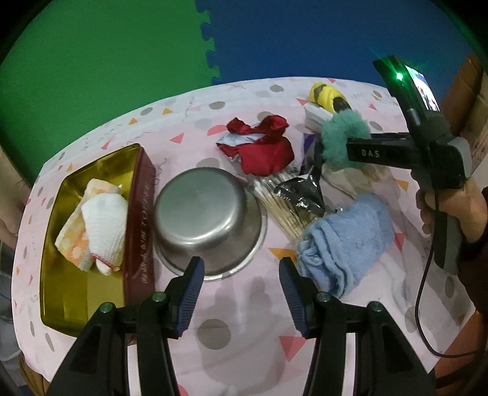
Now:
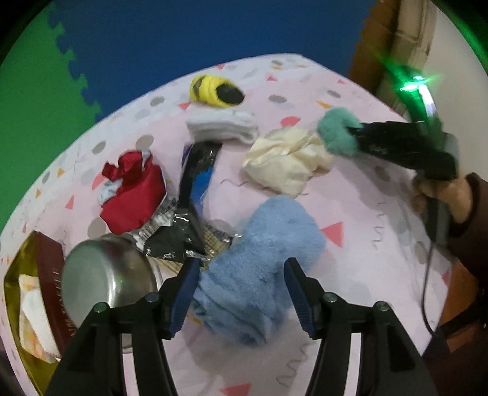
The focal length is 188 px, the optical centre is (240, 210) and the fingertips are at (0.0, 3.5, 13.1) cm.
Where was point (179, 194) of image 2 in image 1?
[301, 166]
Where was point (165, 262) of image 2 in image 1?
[276, 211]
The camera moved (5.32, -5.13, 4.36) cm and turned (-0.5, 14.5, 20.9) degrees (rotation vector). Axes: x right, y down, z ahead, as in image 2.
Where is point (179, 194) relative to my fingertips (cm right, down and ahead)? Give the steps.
Same point in image 1: (301, 166)
Lens distortion: too large to triangulate
Depth by eye ≈ 14.6 cm
Right of the camera ≈ -5.0 cm
Down from the camera ≈ -1.2 cm
Offset = (right, down, depth) - fingertips = (-5.0, -1.2, 14.6) - (0.0, 3.5, 13.1) = (-5.0, -4.7, 1.5) cm
If I closed now, would that point be between the fingertips? no
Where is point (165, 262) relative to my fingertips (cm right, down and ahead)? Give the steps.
Same point in image 1: (276, 211)
Lens distortion: too large to triangulate
Depth by eye ≈ 14.6 cm
Right of the camera ≈ -6.4 cm
Down from the camera ≈ 4.4 cm
Offset = (right, down, depth) - fingertips = (-6.4, 4.4, 14.6) - (0.0, 3.5, 13.1) = (-6.4, 0.9, 1.5) cm
If I closed now, would that point be between the fingertips? no
